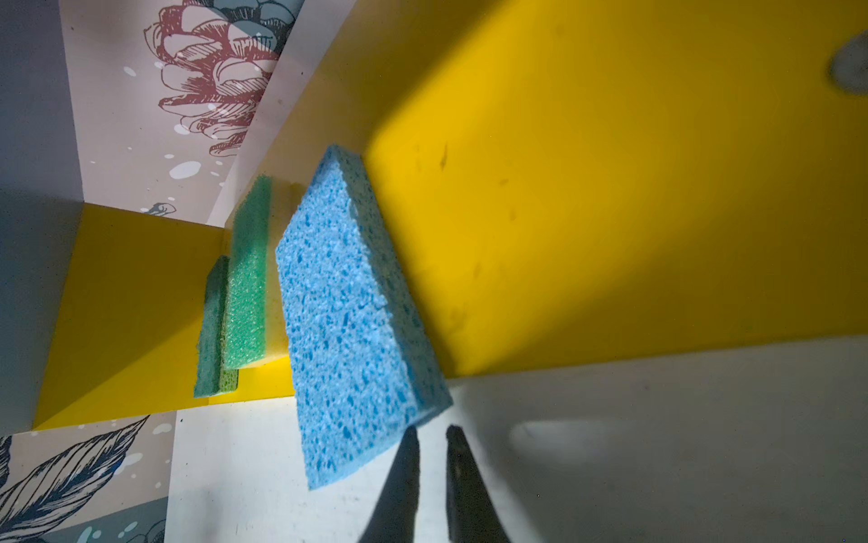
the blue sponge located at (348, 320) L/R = left
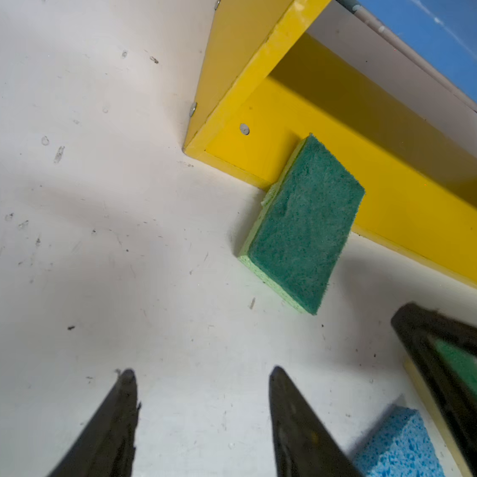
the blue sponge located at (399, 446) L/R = right
